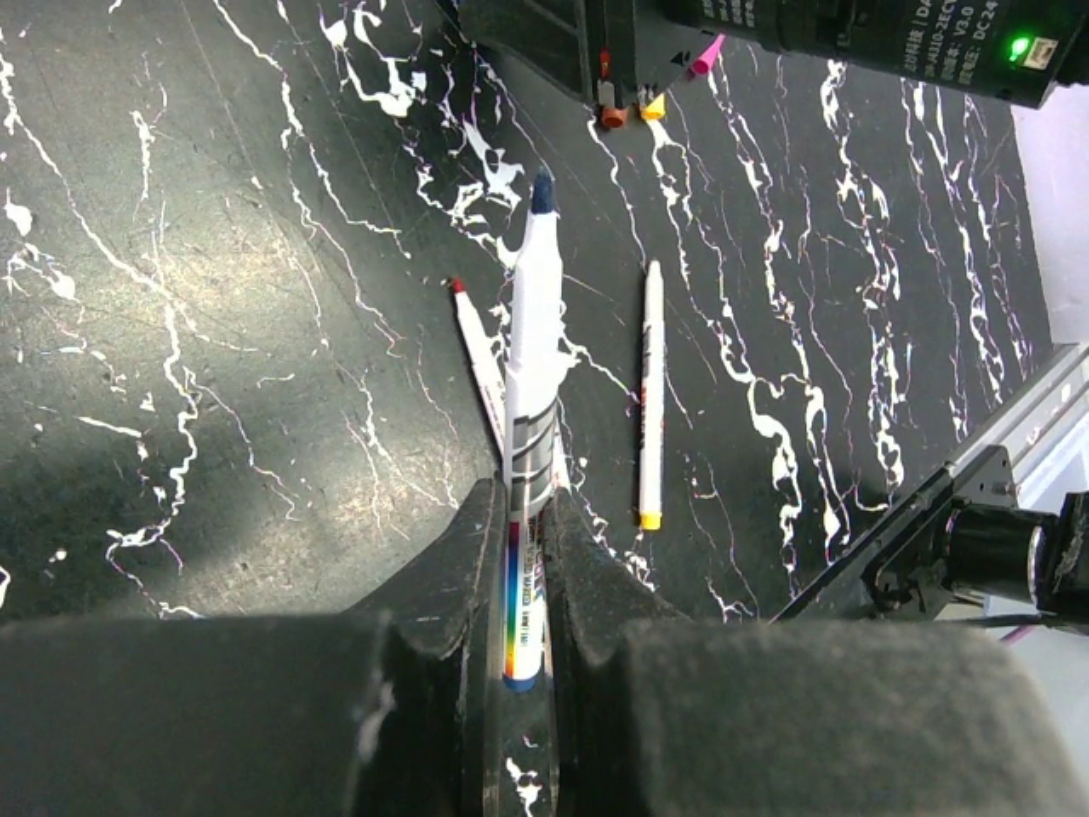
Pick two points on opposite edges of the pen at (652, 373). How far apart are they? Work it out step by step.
Physical size ≈ 12.9 cm
Edge pixels: (650, 530), (655, 261)
Size in the image = √((655 − 650)² + (530 − 261)²) = 269 px
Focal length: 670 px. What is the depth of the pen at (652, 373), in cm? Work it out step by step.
Depth = focal length × physical size / size in the image = 670 × 12.9 / 269 = 32.1 cm
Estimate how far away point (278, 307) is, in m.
0.234
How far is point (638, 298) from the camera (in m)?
0.324
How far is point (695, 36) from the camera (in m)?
0.222
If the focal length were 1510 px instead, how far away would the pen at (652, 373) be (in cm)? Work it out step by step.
Depth = focal length × physical size / size in the image = 1510 × 12.9 / 269 = 72.4 cm
